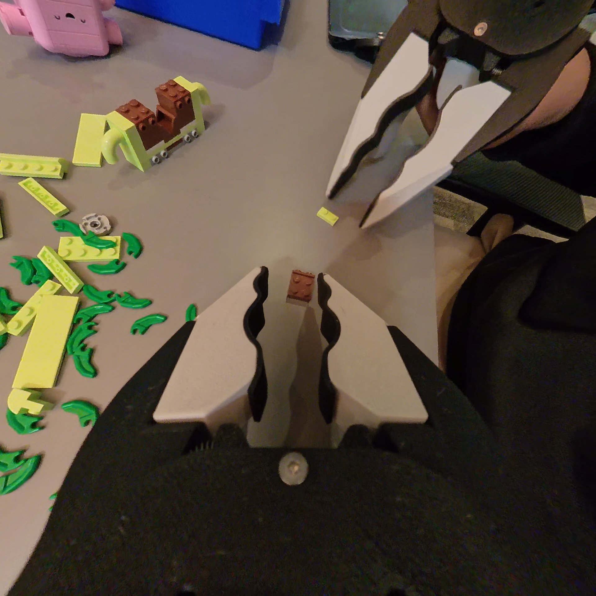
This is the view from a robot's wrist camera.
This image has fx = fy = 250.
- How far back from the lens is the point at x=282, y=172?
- About 20.8 cm
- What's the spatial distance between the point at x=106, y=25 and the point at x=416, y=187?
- About 28.2 cm
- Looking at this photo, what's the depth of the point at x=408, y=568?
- About 3.9 cm
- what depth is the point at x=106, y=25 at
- About 20.5 cm
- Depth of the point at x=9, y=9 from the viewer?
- About 17.1 cm
